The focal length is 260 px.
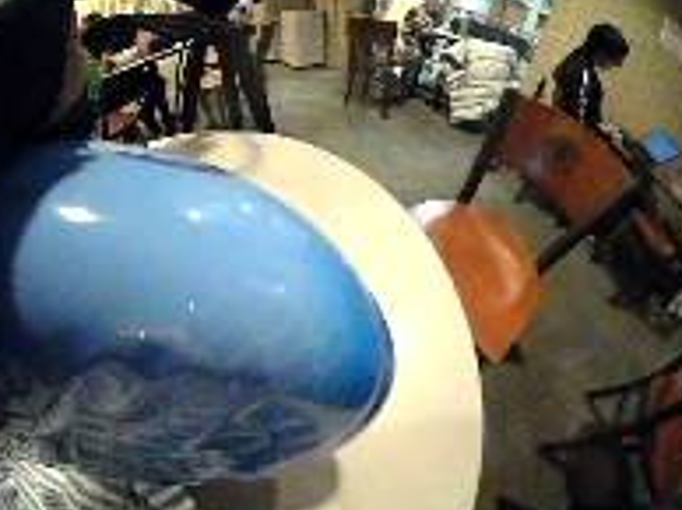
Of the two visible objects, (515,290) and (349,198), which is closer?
(349,198)

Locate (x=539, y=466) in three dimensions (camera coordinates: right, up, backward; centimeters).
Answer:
(81.4, -81.3, -67.0)

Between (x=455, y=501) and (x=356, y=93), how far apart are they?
3.267 meters

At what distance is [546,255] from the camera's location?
63.8 centimetres

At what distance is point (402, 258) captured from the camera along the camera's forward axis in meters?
0.265

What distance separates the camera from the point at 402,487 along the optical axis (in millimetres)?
136

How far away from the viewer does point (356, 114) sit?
233.9cm

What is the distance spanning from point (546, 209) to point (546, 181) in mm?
1495

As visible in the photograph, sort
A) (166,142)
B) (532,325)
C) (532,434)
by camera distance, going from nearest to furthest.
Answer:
1. (166,142)
2. (532,434)
3. (532,325)

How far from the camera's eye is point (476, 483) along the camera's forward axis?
0.436ft

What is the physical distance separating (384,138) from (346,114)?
1.774ft

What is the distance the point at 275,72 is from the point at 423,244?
4010 millimetres

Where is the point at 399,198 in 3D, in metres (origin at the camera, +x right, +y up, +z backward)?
(0.342, 0.343, -1.572)

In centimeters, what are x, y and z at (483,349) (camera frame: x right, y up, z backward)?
(30.5, -19.4, -49.4)

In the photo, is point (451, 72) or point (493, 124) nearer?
point (493, 124)

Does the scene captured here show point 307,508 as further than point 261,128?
No

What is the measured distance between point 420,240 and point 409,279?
0.178 ft

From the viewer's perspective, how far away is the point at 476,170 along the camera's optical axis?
2.411 feet

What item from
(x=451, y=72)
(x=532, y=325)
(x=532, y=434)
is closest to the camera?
(x=532, y=434)

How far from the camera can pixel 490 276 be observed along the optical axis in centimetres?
62.5

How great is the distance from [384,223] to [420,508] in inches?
10.62

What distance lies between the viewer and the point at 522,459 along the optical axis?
70.0cm

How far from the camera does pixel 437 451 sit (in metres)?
0.151
